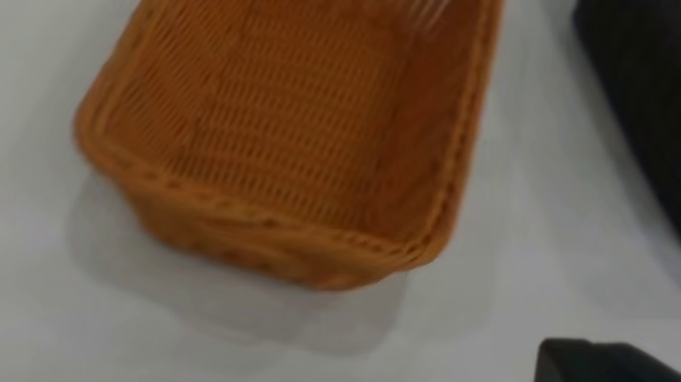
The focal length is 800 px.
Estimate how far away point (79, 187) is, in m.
0.488
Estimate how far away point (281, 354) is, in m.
0.449
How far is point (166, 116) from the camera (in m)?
0.484
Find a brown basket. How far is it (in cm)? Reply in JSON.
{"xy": [304, 104], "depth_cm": 53.9}
